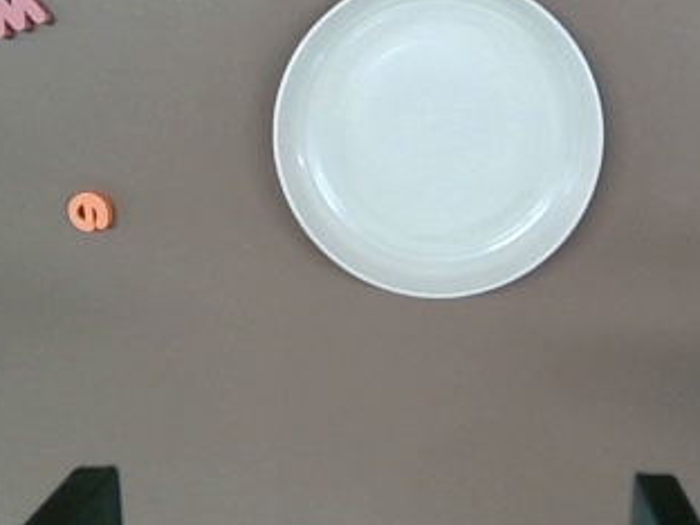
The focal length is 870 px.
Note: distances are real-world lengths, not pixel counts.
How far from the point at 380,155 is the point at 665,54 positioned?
0.187 m

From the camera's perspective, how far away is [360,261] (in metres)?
0.550

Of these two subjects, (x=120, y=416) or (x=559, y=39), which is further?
(x=120, y=416)

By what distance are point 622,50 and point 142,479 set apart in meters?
0.430

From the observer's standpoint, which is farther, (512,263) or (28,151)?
(28,151)

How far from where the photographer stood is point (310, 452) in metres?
0.607

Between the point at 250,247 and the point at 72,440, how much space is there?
0.187 m

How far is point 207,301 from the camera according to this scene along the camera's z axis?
0.587m

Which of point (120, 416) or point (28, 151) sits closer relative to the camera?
point (28, 151)

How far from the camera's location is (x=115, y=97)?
1.827 ft

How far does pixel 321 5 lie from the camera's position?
1.722 ft

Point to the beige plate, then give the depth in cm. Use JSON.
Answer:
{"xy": [436, 135], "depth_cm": 53.4}

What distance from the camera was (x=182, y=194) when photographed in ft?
1.866

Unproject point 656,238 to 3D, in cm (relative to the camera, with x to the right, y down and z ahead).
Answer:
(19.5, -1.5, 53.8)

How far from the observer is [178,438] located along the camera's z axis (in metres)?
0.617

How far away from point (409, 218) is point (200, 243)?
0.137m

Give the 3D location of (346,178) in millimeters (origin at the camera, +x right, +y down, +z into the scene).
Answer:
(-1, -53, 547)

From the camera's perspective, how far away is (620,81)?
514 mm
